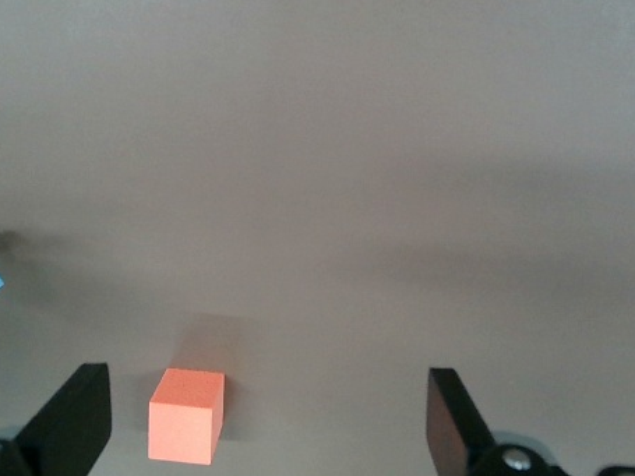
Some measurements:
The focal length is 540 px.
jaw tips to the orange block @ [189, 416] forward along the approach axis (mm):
319
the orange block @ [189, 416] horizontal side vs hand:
left
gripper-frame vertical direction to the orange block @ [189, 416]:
down
